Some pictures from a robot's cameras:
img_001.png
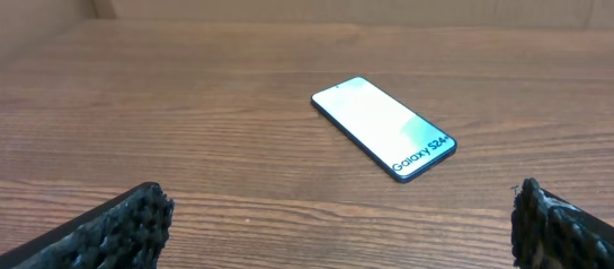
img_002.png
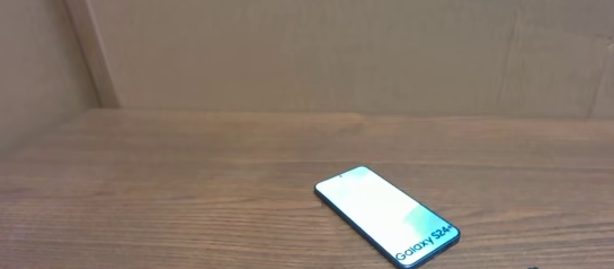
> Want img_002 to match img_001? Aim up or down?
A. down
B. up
A
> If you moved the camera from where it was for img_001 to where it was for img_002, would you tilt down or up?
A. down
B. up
B
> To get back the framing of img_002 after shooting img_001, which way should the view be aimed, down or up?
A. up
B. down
A
